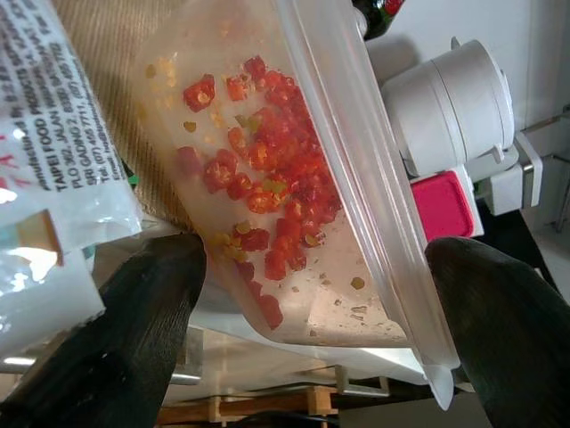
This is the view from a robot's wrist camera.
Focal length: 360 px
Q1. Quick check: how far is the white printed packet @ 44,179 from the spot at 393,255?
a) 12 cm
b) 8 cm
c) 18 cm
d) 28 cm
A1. b

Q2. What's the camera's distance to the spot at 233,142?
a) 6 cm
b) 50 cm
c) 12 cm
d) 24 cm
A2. c

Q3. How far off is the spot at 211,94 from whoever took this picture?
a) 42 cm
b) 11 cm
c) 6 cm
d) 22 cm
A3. b

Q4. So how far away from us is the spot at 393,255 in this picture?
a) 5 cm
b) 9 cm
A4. b

